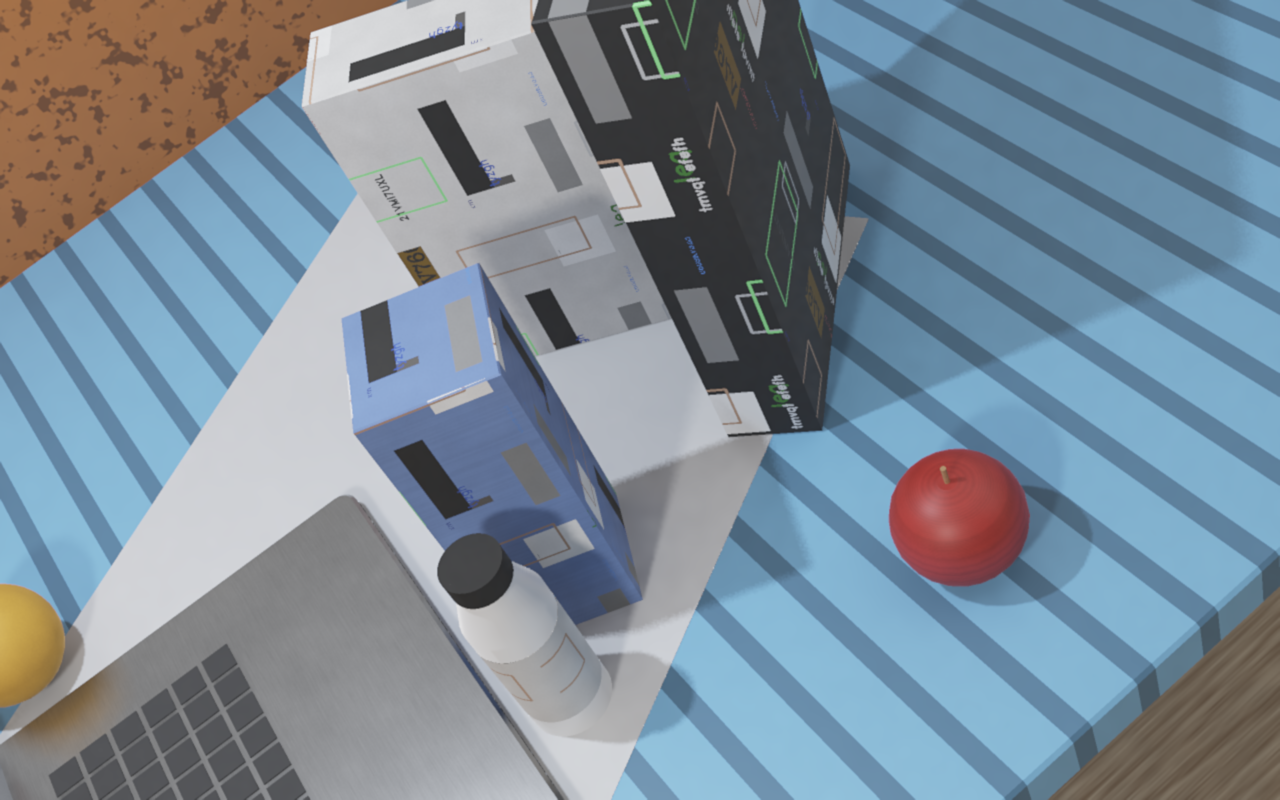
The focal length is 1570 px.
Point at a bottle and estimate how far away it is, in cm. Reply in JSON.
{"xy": [524, 636], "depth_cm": 67.7}
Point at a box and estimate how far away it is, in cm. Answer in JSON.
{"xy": [479, 163], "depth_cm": 79.0}
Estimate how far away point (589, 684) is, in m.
0.725
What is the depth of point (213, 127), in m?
1.150
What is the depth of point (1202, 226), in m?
0.803
